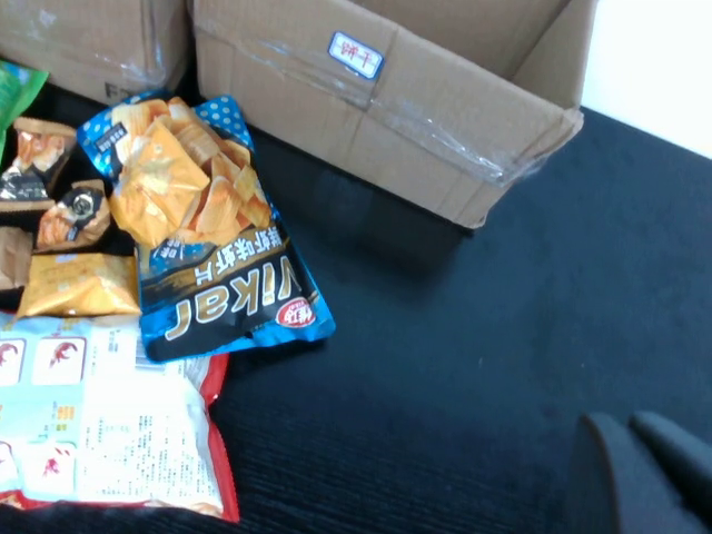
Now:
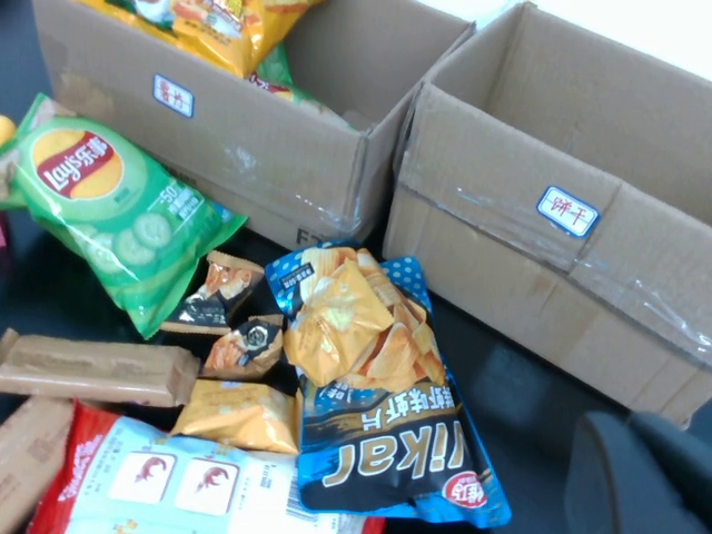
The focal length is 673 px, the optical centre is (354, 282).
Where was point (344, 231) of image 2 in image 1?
[152, 84]
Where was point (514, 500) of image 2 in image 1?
[339, 311]
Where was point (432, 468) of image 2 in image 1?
[264, 303]
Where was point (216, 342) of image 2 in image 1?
[42, 217]
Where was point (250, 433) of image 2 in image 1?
[93, 302]
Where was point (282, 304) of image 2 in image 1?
[101, 168]
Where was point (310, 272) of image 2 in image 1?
[123, 132]
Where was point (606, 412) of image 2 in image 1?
[417, 218]
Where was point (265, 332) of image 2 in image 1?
[90, 200]
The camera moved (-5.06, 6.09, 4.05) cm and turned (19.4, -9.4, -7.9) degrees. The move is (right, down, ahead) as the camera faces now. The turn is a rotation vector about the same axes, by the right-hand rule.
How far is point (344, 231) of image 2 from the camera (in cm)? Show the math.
In image 1: (152, 84)
Lens distortion: small
With the camera's turn undone = (152, 84) rotated by (-19.4, 9.4, 7.9) degrees = (286, 303)
Disparity in y = 303 - 231 = 72 px
Pixels from centre = 303 - 282 = 21 px
Depth = (focal length * move down - pixels from centre * move ahead) / disparity = (673 * 6.09 - 21 * 4.05) / 72 = (4098.57 - 85.05) / 72 = 4013.52 / 72 = 55.7 cm
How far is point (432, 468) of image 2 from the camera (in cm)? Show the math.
In image 1: (264, 303)
Lens distortion: small
With the camera's turn undone = (264, 303) rotated by (-19.4, 9.4, 7.9) degrees = (355, 535)
Disparity in x = 355 - 432 = -77 px
Pixels from centre = 355 - 354 = 1 px
Depth = (focal length * move right - pixels from centre * move ahead) / disparity = (673 * (-5.06) - 1 * 4.05) / (-77) = (-3405.38 - 4.05) / (-77) = -3409.43 / (-77) = 44.3 cm
